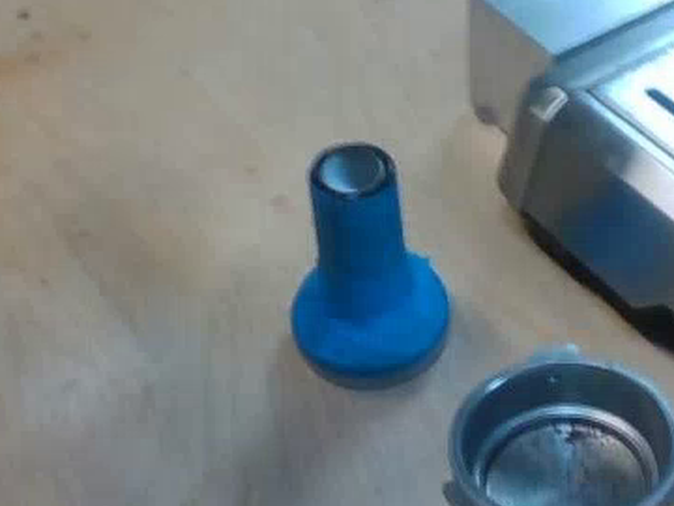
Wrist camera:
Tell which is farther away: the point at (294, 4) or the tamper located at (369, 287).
the point at (294, 4)
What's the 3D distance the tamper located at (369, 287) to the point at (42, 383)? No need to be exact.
about 0.11 m
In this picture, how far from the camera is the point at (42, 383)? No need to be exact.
about 0.37 m
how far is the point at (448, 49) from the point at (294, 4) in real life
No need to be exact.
about 0.08 m
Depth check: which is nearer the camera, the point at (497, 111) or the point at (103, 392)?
the point at (103, 392)
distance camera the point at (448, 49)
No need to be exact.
about 0.47 m
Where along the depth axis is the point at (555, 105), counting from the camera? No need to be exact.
about 0.36 m
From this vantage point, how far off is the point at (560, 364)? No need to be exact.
about 0.31 m
